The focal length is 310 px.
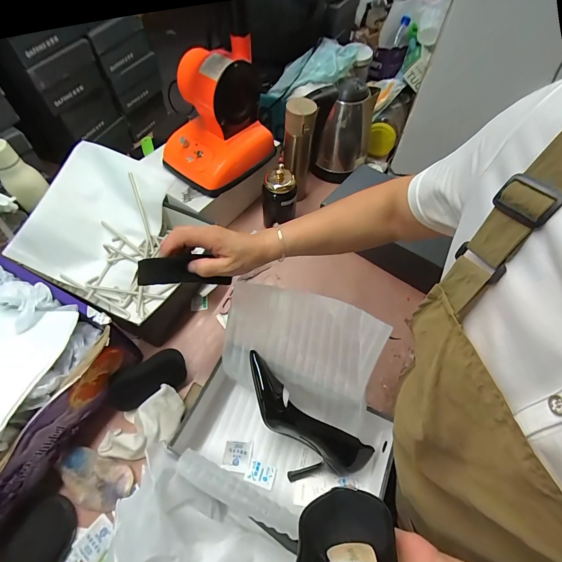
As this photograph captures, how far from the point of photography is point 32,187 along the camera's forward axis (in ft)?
2.001

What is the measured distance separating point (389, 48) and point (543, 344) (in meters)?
1.154

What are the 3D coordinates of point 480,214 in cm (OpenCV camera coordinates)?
(18.1, -6.1, 28.3)

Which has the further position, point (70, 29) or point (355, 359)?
point (70, 29)

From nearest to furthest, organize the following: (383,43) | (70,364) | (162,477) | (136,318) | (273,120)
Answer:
1. (162,477)
2. (70,364)
3. (136,318)
4. (273,120)
5. (383,43)

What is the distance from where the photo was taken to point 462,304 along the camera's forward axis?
0.834 ft

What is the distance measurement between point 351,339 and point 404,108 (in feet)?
2.602

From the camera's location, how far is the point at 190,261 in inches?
15.63

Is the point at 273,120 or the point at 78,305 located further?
the point at 273,120

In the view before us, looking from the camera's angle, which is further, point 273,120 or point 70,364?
point 273,120

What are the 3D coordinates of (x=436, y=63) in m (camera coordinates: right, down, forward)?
(0.304, -0.427, 0.611)

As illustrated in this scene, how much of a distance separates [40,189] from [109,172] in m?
0.134

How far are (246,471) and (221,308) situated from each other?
29.7cm

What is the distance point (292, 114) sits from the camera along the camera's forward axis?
2.086 feet

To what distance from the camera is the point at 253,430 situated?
530 millimetres

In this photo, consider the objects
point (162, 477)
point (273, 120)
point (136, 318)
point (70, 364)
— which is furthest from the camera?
point (273, 120)

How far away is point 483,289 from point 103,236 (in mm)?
699

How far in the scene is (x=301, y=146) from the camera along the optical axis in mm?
696

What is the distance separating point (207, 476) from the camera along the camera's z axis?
0.422m

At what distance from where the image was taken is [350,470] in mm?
466

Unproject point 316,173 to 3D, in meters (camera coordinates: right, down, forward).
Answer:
(0.098, -0.294, 0.852)

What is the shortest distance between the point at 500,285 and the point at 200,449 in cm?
48.6

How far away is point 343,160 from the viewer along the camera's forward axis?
0.831 metres
